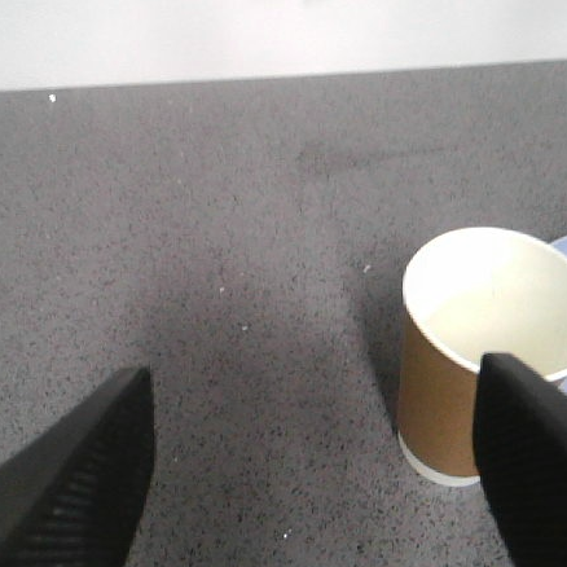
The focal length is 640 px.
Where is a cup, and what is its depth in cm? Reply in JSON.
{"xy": [486, 288], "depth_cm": 33.8}
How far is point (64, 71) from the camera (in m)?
0.622
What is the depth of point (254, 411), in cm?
38.2
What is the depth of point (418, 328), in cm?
28.1
